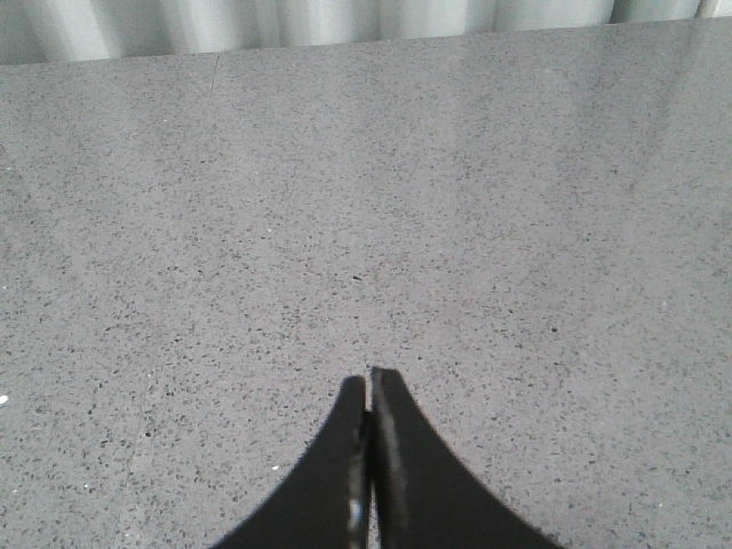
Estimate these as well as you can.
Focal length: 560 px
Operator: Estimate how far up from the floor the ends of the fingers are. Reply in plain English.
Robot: To bring its tips level with the floor, the hand must descend 16.5cm.
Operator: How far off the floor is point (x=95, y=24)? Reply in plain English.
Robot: Relative to the floor, the height of point (x=95, y=24) is 4.1cm.
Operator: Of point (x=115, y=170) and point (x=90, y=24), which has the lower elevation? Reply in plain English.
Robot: The one that's lower is point (x=115, y=170).
